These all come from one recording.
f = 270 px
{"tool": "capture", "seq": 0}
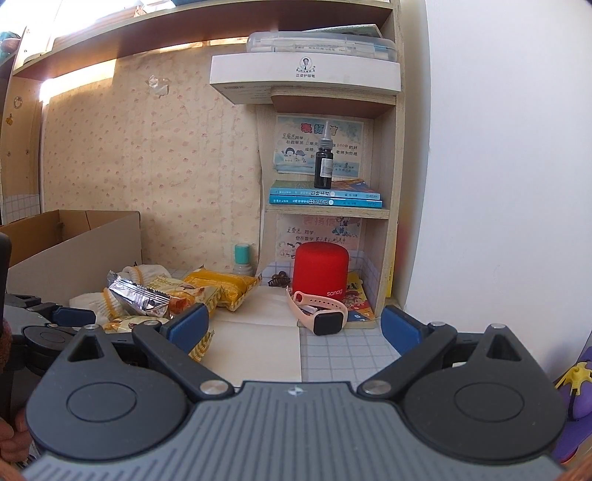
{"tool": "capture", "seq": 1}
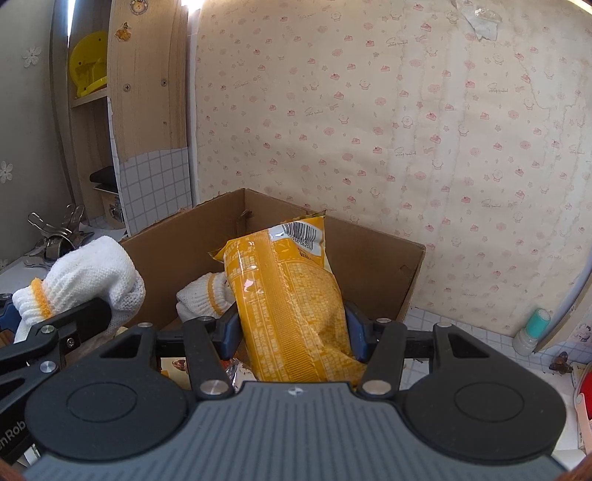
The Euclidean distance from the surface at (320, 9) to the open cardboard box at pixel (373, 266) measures 30.0 cm.
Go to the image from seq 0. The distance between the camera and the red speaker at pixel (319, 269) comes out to 36.5 cm.
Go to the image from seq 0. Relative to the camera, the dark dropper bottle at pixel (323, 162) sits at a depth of 35.6 cm.
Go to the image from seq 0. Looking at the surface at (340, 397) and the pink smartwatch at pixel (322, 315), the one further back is the pink smartwatch at pixel (322, 315).
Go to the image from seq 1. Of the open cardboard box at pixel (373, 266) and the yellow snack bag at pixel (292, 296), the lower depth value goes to the yellow snack bag.
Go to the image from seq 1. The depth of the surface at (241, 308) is 12.1 cm.
